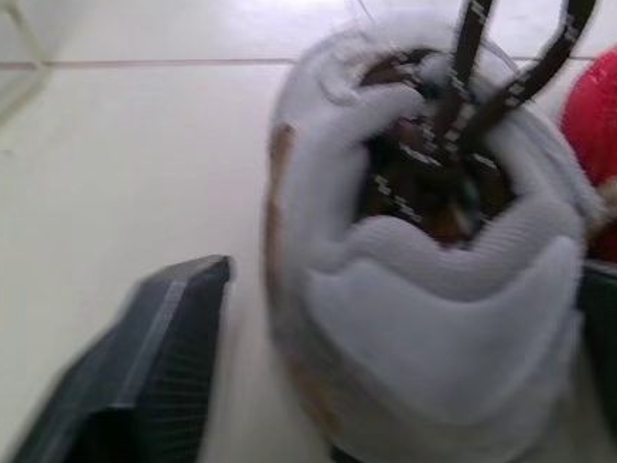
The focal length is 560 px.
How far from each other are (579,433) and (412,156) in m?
0.052

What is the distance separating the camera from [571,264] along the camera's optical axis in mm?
73

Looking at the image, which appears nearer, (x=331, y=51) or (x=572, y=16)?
(x=572, y=16)

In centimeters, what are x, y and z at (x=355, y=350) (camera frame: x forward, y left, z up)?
(6.9, -0.6, -1.5)

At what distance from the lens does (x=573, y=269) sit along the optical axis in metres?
0.073

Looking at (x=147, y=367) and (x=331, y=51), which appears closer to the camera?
(x=147, y=367)

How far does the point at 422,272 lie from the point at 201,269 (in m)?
0.036

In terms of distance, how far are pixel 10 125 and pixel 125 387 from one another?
15.0cm

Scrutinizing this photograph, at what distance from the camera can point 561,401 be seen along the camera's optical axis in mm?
83

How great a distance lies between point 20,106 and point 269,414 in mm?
150

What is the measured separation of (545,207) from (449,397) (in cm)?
2.9

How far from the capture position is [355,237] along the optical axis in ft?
0.237

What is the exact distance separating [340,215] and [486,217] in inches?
0.82

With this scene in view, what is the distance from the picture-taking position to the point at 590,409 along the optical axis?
8.4cm

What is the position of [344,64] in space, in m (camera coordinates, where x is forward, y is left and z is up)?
(0.095, -0.006, 0.028)

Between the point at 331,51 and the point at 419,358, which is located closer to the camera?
the point at 419,358

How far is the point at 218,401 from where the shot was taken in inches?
3.82

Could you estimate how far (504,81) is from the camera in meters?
0.081

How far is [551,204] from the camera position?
0.245 feet

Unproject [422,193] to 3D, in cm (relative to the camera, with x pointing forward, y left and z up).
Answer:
(8.2, -1.7, 0.6)

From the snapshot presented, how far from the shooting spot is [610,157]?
110 millimetres
